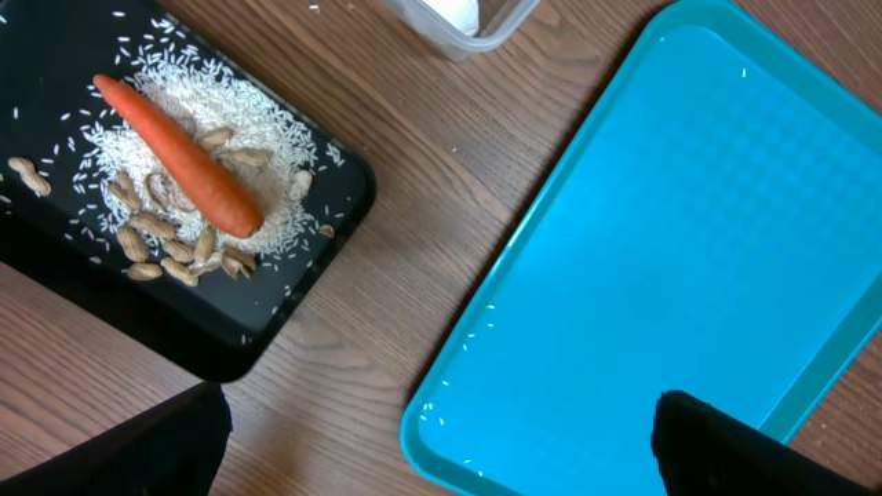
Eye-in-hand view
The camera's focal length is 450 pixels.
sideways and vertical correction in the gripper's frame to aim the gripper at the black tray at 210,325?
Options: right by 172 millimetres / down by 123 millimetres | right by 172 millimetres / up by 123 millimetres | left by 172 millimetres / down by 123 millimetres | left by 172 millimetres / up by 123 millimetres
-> left by 172 millimetres / down by 123 millimetres
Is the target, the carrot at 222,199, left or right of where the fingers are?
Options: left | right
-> left
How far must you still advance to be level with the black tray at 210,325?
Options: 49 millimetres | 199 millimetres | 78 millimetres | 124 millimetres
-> 199 millimetres
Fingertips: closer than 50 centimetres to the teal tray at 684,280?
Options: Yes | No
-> Yes
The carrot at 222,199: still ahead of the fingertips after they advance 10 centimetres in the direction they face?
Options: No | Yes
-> Yes
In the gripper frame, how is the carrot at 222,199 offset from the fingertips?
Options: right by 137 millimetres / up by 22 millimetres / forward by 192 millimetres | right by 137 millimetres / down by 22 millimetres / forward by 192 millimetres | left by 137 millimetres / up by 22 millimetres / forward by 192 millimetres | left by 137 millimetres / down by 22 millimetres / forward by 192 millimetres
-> left by 137 millimetres / down by 22 millimetres / forward by 192 millimetres
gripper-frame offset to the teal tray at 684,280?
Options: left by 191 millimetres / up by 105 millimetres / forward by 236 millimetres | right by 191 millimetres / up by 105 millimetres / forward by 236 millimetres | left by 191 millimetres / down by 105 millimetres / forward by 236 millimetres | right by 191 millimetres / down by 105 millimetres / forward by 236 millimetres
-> right by 191 millimetres / down by 105 millimetres / forward by 236 millimetres
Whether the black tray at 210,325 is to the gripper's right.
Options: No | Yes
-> No
